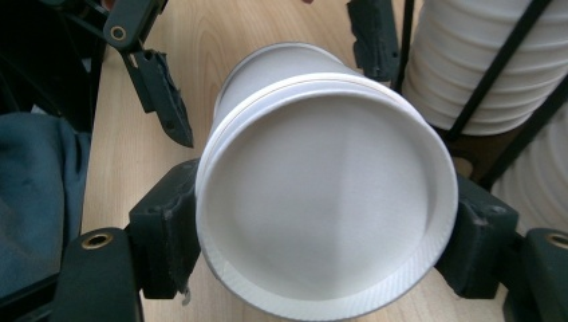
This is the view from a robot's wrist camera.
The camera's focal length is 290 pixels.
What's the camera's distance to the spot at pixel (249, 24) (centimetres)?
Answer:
Around 31.9 cm.
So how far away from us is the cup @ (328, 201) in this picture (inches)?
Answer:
Around 2.9 in.
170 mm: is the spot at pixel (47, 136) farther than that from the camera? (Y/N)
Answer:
Y.
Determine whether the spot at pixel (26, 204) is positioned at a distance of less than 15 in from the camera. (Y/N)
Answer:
Y.
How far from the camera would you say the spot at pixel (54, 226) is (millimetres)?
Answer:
Around 205 mm.
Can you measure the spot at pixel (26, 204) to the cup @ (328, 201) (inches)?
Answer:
Around 9.5 in.
